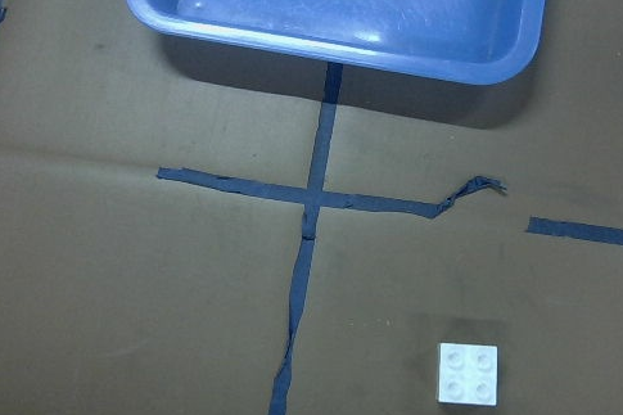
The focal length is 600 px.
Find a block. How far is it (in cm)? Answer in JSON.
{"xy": [468, 366], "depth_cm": 33.0}
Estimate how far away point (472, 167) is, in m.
0.377
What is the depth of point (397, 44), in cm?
39.6
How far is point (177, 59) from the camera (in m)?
0.399
